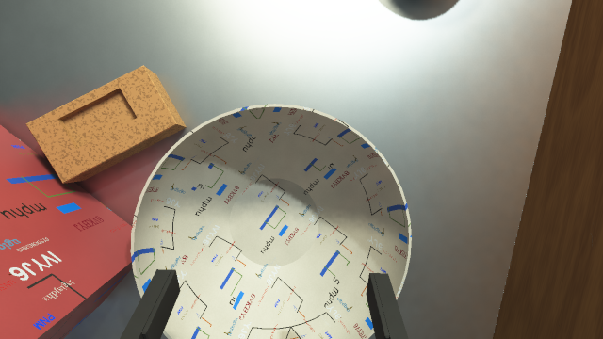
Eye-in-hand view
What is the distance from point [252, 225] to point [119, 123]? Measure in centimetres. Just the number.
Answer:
10.6
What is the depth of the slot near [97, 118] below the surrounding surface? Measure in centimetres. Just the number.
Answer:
0.4
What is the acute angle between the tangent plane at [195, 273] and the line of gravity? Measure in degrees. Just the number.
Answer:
44
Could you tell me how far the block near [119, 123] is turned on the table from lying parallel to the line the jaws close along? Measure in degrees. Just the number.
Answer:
29
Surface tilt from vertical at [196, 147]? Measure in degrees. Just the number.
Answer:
24
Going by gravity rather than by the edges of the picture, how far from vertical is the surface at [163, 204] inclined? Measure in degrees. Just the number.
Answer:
28
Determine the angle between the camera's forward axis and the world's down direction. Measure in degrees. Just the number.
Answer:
7
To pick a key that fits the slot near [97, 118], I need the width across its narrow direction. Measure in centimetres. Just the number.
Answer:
2.0
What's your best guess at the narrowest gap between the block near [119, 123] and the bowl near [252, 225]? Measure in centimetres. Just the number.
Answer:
2.5
